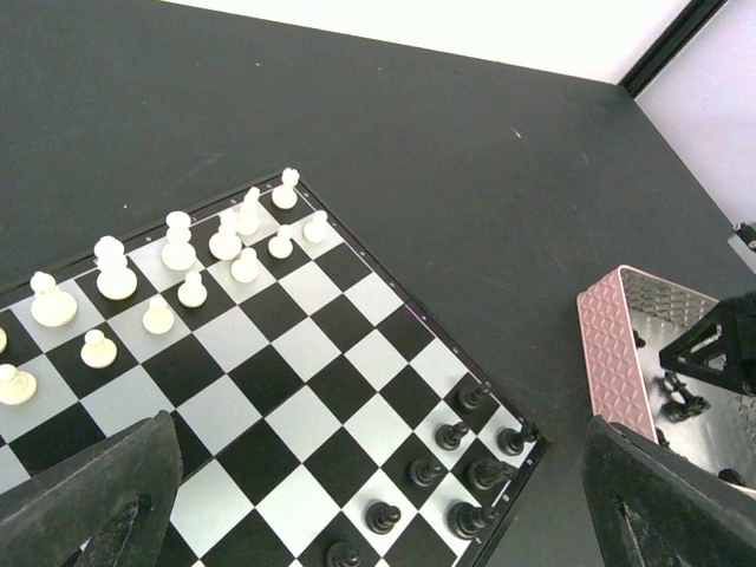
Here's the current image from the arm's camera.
Identify whether the end effector should move up or down in the wrist image to point at the small black pawn located at (466, 520).

Down from the camera's view.

How far is it, along the gripper's heading, from the fingertips to the small black pawn located at (466, 520)?

About 0.100 m along the axis.

how far ahead along the gripper direction is the glossy black pawn located at (468, 396)

Roughly 0.169 m.

Does reaching the small black pawn located at (466, 520) mean moving the hand left or right?

For the small black pawn located at (466, 520), it's right.

In this wrist-cam shot, is the glossy black pawn located at (468, 396) on the left or the right side of the fingers?

Should be right.

